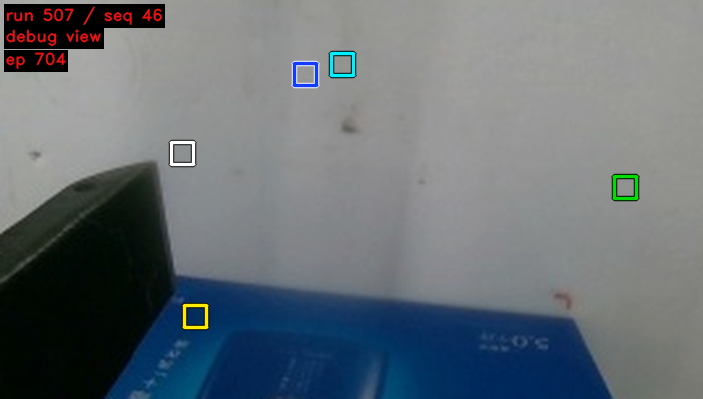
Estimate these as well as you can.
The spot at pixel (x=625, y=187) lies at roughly 26 cm from the camera.
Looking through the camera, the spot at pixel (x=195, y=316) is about 26 cm away.
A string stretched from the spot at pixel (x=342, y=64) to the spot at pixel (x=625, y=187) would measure 14 cm.
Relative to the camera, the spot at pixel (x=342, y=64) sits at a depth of 26 cm.
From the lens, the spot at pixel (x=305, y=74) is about 26 cm away.
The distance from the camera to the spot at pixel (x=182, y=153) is 28 cm.
